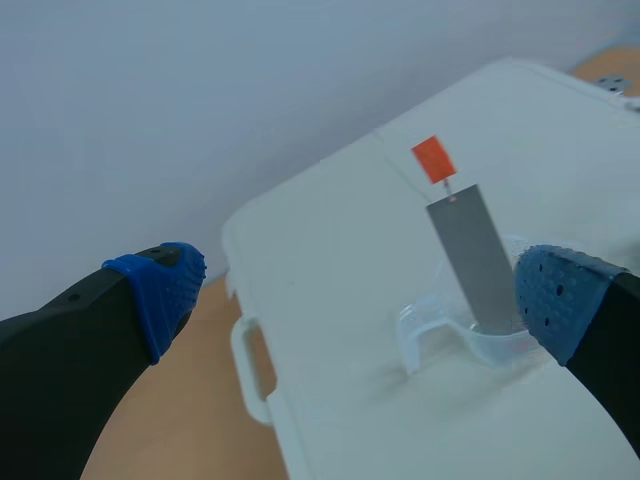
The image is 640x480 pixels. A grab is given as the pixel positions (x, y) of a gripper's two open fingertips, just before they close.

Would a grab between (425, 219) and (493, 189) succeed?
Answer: No

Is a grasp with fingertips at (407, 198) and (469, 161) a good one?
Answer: Yes

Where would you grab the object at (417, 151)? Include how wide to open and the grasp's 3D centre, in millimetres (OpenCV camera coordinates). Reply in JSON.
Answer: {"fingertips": [[413, 191], [458, 166]], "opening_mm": 41, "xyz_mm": [89, -55, 309]}

